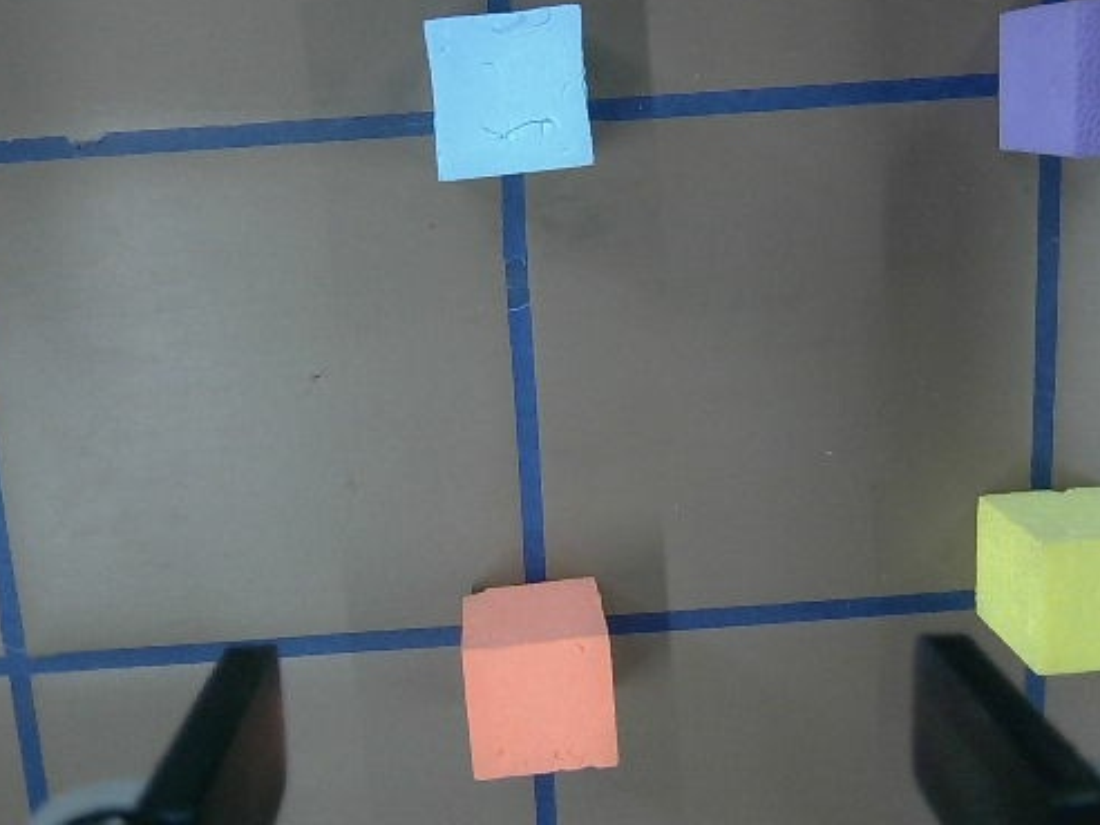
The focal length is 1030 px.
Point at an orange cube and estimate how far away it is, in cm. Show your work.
Location: (537, 662)
Opposite edges: (529, 586), (547, 773)
Size in the image = √((547 − 529)² + (773 − 586)²) = 188 px
Physical size ≈ 7.8 cm
Distance = focal length × physical size / size in the image = 1030 × 7.8 / 188 = 42.7 cm
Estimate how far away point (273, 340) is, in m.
0.465
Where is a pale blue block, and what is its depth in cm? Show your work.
Location: (506, 70)
Opposite edges: (502, 13), (517, 173)
Size in the image = √((517 − 502)² + (173 − 13)²) = 161 px
Physical size ≈ 6.0 cm
Distance = focal length × physical size / size in the image = 1030 × 6.0 / 161 = 38.4 cm
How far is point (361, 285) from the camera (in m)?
0.461
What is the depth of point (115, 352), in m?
0.464
